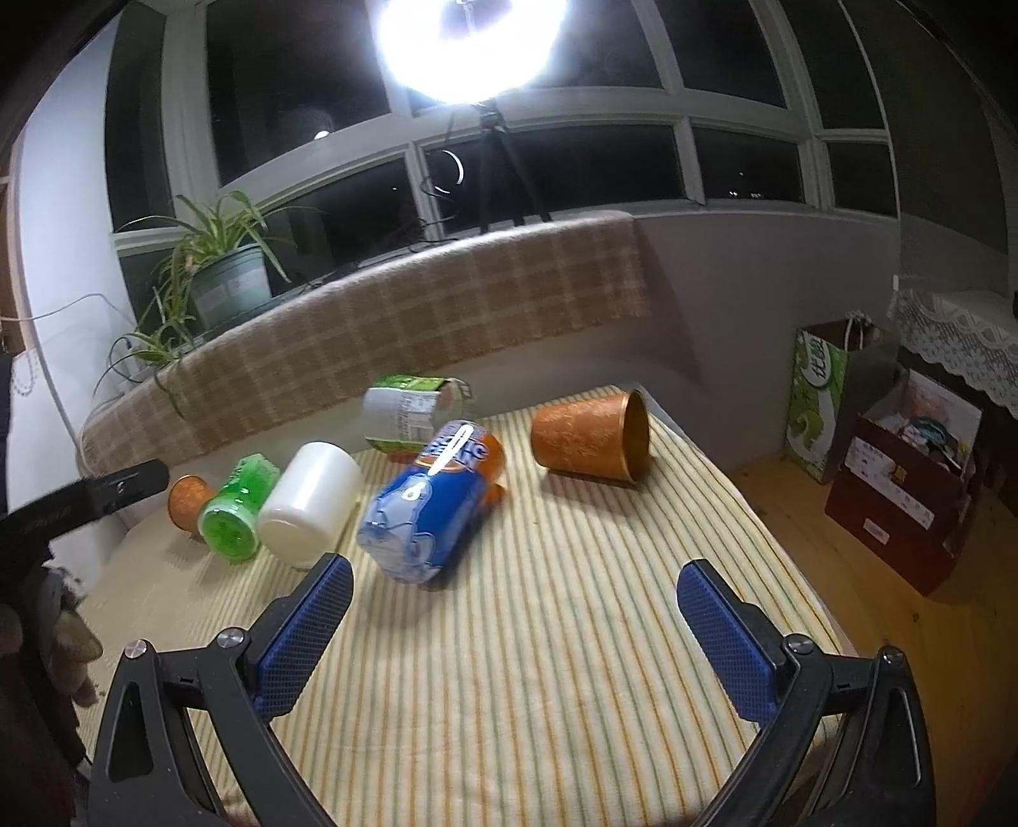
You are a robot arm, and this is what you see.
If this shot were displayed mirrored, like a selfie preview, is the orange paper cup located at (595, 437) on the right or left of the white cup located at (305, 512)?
left

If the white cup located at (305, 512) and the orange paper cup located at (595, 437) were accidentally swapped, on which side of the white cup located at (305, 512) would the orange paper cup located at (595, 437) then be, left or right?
left

